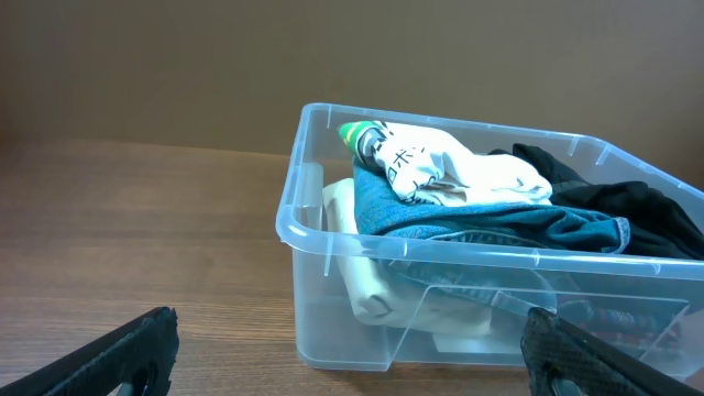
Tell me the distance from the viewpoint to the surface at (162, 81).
0.530 m
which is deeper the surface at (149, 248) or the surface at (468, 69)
The surface at (468, 69)
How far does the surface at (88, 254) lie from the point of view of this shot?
0.347 m
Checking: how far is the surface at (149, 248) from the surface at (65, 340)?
0.116 m
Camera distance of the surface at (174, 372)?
0.255 m
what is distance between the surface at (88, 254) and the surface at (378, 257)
0.316 m
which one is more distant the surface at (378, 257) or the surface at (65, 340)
The surface at (65, 340)
